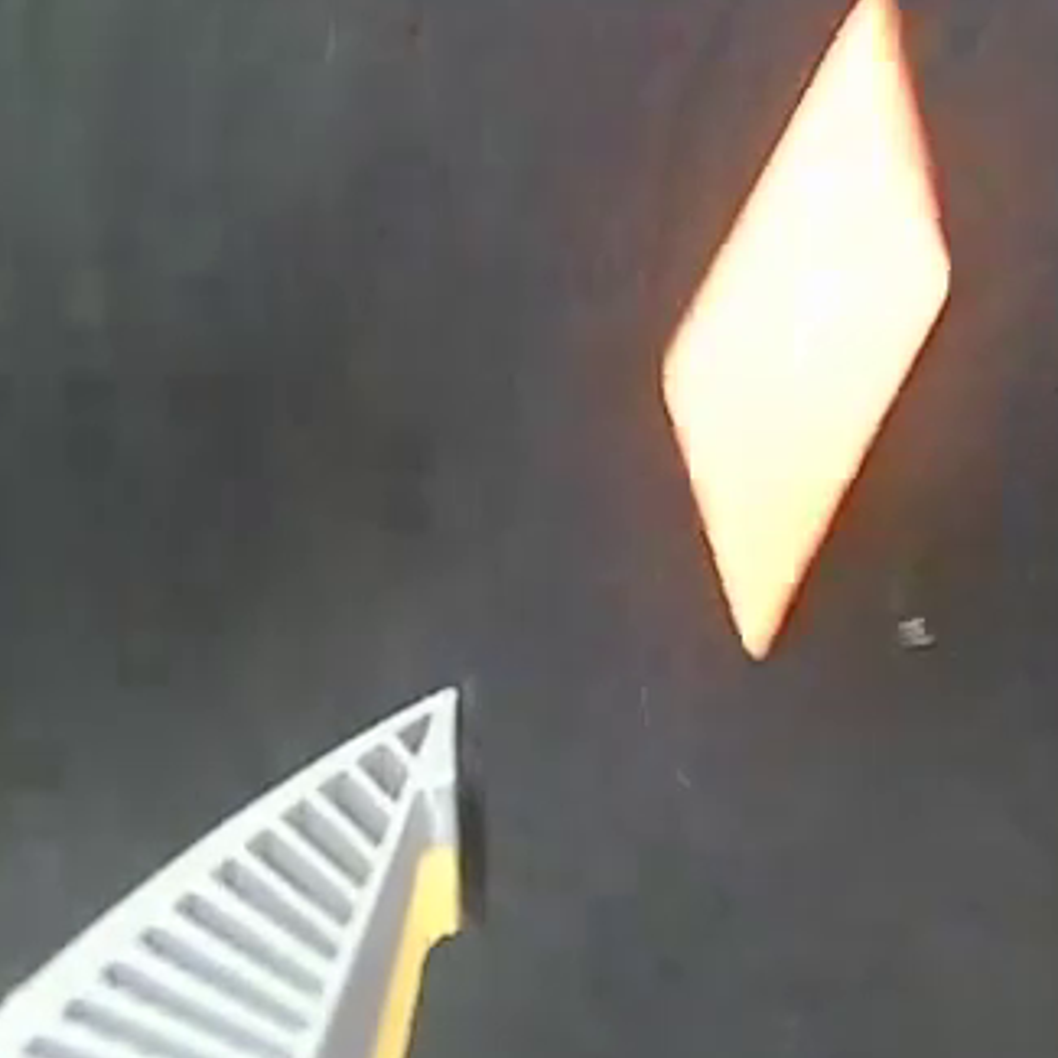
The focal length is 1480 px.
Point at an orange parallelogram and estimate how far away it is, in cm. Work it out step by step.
Pixel: (812, 356)
Edges: (709, 261), (912, 365)
Size in the image = √((912 - 709)² + (365 - 261)²) = 228 px
Physical size ≈ 2.7 cm
Distance from the camera = focal length · physical size / size in the image = 1480 · 2.7 / 228 = 17.5 cm
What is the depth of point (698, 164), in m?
0.177
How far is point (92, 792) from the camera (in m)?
0.189
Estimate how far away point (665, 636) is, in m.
0.185
